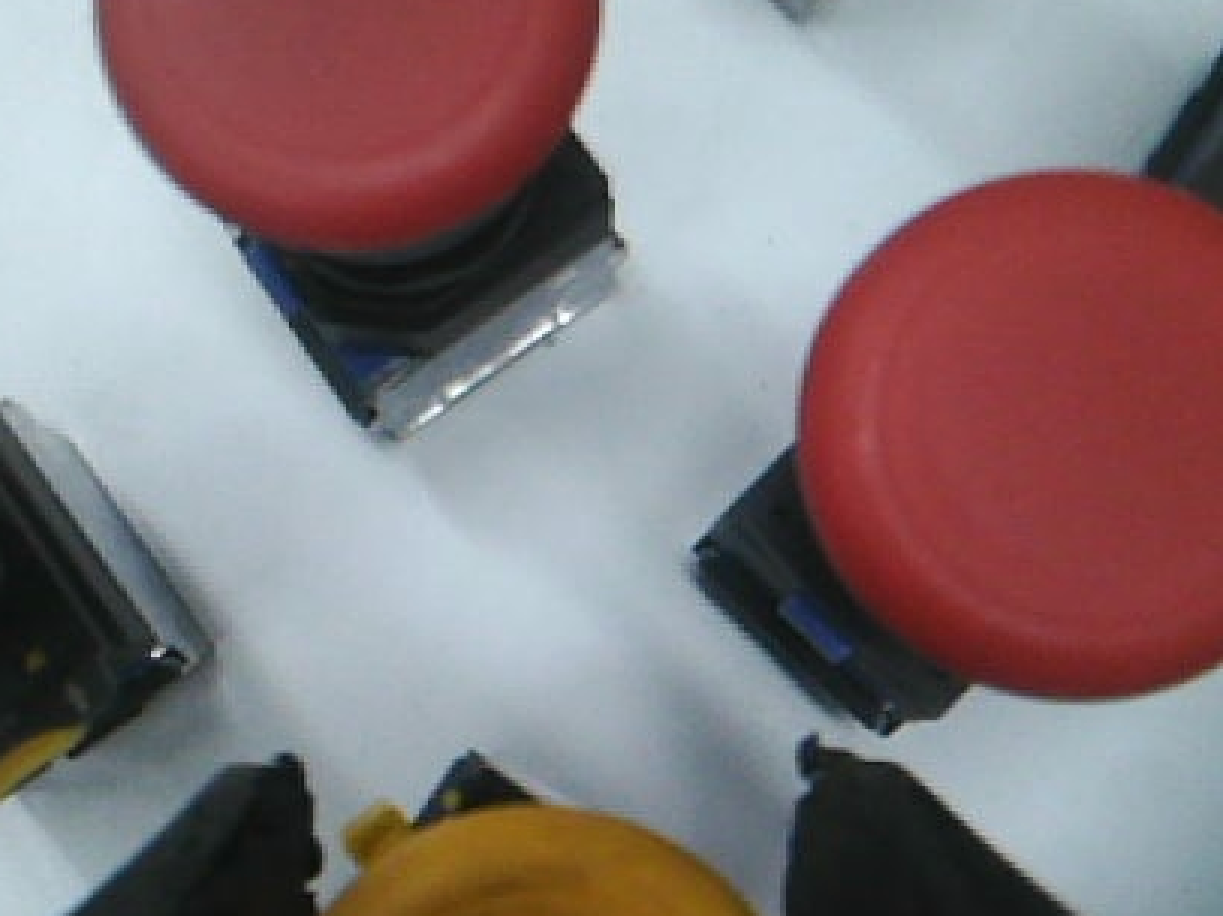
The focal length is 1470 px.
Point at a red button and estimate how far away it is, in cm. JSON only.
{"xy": [1076, 405], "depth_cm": 10.4}
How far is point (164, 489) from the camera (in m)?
0.181
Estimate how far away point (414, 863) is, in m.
0.108
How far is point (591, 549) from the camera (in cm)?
17.9
